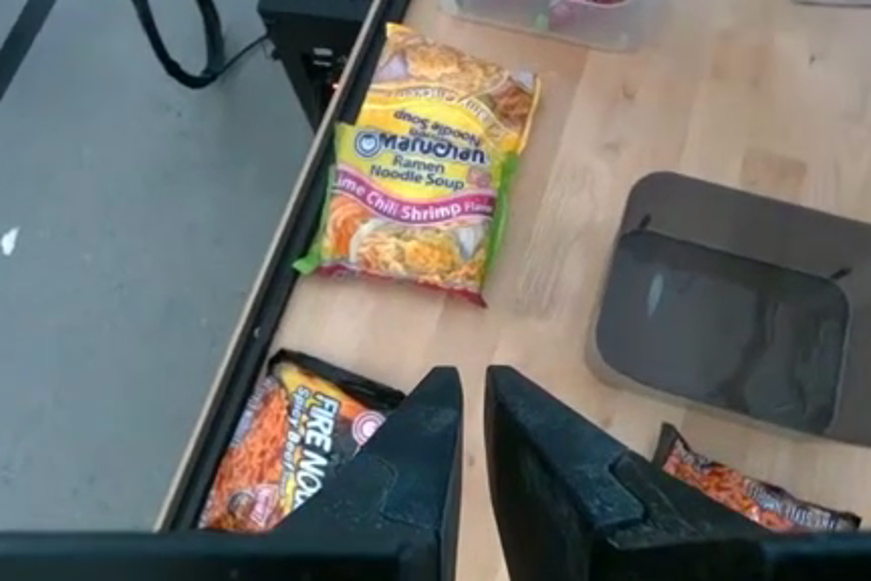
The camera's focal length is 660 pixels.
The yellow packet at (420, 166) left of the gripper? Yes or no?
yes
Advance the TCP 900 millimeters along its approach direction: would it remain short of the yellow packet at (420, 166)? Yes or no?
no
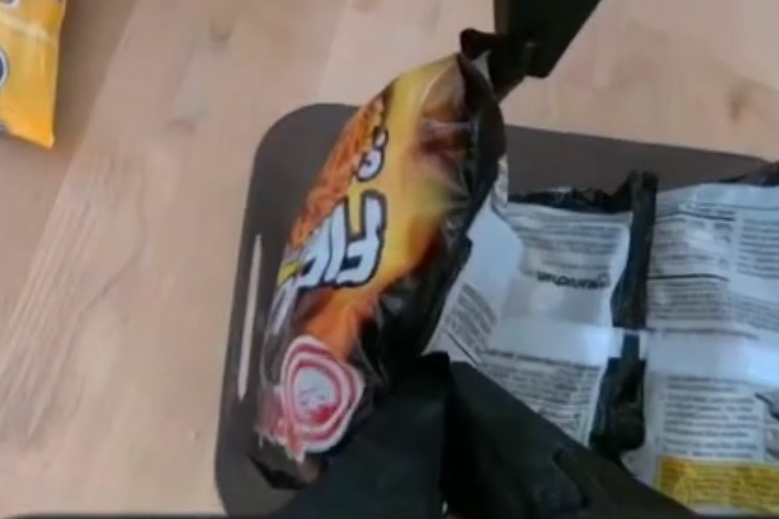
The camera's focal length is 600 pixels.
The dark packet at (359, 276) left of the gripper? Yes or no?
yes
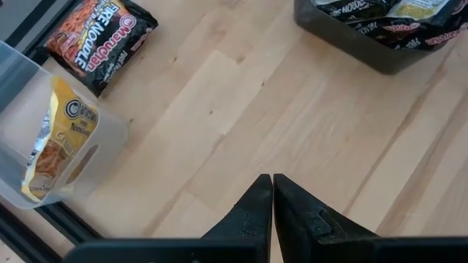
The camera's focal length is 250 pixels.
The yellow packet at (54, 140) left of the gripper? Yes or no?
yes
